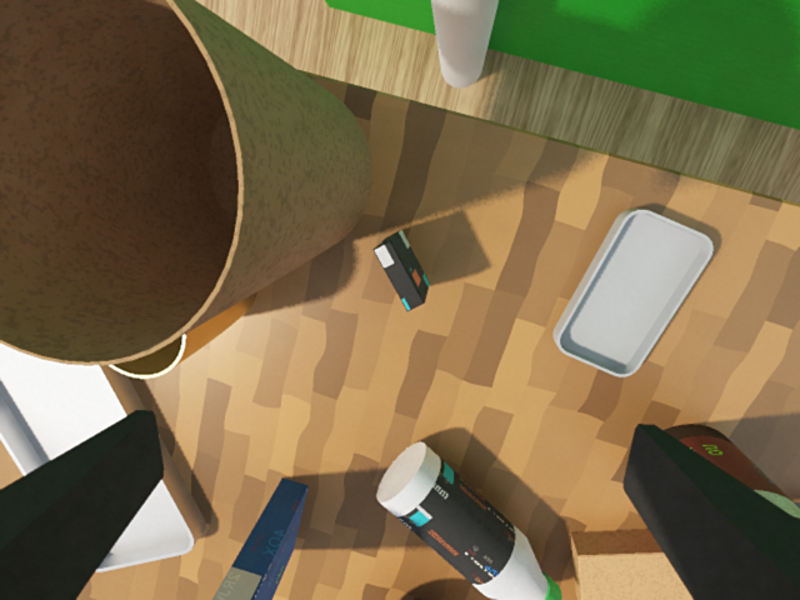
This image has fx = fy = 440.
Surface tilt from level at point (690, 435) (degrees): 89°
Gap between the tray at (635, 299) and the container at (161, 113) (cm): 15.1 centimeters
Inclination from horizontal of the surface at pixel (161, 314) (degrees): 90°
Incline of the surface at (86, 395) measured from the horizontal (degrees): 0°
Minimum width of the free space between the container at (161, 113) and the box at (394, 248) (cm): 2.1 centimeters
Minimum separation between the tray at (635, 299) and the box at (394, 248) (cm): 9.1 centimeters
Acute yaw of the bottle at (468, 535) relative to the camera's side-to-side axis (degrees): 44°
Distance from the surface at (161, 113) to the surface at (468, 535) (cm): 32.0 centimeters
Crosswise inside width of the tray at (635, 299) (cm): 5.4 centimeters
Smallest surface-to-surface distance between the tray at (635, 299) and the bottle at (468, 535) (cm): 11.5 centimeters
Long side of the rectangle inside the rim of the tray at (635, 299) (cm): 9.9 centimeters
